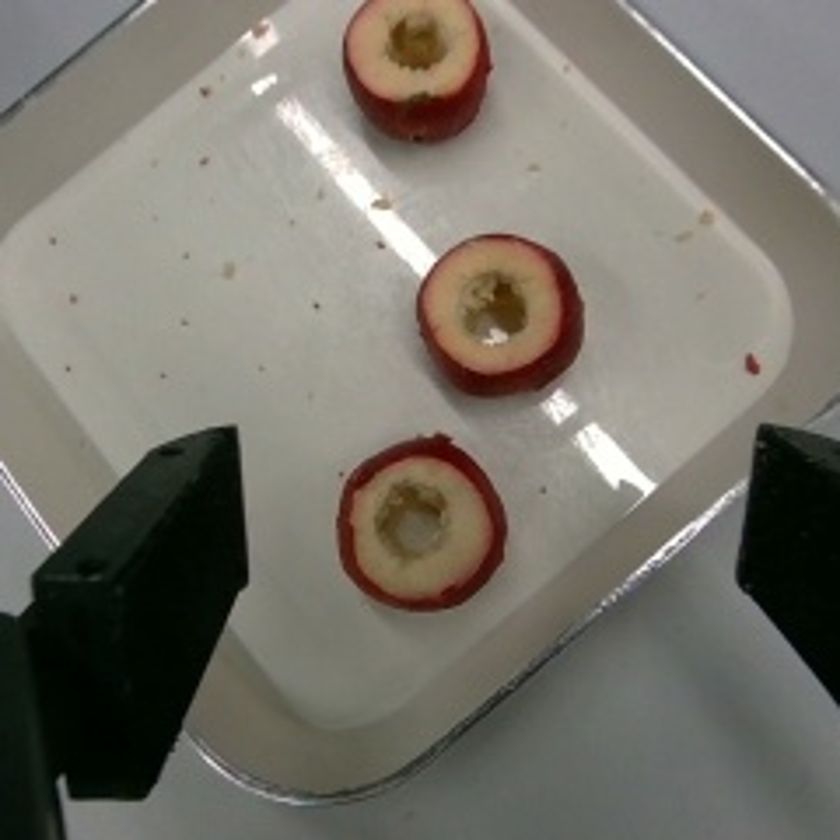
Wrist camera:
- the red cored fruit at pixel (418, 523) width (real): 1.1 in
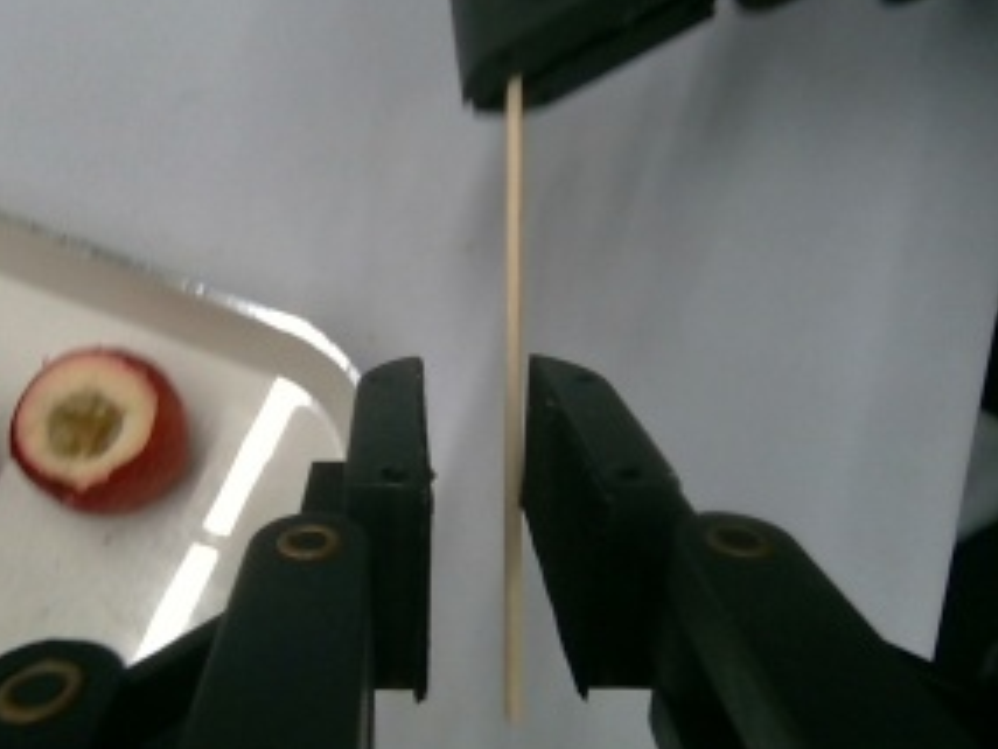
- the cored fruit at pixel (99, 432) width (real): 1.2 in
